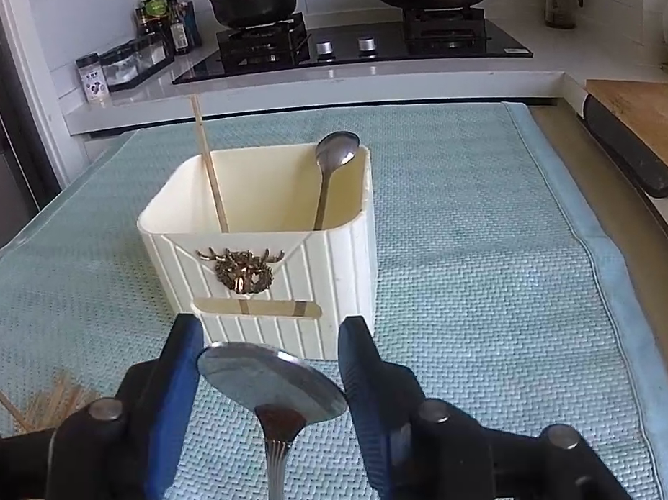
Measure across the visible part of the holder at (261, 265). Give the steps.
Real size ~ 15.1 cm
Opposite edges: (152, 262), (374, 248)
Size in the image = sqrt((374 - 152)**2 + (262 - 248)**2) = 222 px
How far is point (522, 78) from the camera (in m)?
0.637
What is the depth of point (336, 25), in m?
1.210
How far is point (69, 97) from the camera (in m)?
0.929
